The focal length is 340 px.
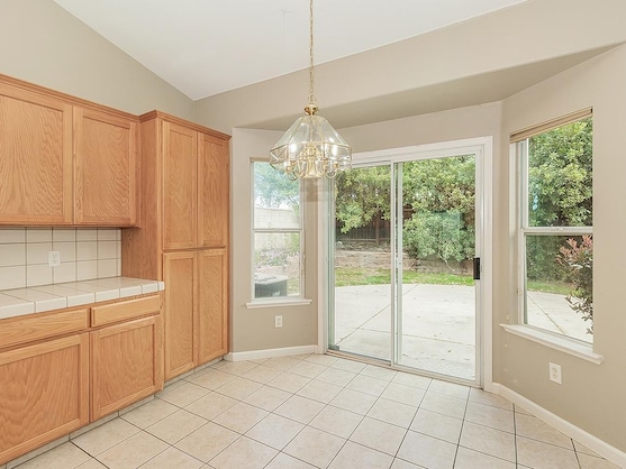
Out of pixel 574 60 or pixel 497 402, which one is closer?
pixel 574 60

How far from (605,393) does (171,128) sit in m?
3.60

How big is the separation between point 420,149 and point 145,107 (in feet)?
8.66

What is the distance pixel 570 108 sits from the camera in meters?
2.28

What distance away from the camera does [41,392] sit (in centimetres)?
201

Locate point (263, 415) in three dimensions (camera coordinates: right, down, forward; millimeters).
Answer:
(-365, 1330, 2492)

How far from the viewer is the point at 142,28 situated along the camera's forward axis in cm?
275

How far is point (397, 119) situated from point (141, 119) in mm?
2304

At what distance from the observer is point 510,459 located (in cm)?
203

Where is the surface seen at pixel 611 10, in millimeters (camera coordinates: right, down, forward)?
(1681, -1262, 1938)

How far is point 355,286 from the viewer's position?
3664 millimetres

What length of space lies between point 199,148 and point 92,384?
6.76ft

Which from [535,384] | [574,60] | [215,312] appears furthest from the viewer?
[215,312]

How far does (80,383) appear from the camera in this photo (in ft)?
7.19

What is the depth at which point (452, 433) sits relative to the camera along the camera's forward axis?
7.52ft

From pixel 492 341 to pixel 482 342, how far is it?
84mm

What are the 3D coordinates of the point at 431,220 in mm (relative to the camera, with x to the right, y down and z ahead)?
(1105, -132, 3211)

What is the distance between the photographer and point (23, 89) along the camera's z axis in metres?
2.17

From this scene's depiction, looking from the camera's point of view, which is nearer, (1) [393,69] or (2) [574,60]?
(2) [574,60]

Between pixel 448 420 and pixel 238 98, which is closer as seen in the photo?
pixel 448 420

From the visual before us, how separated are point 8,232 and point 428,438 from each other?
323 cm

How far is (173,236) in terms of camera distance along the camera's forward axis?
291 cm

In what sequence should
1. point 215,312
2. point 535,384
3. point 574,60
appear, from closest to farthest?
point 574,60, point 535,384, point 215,312
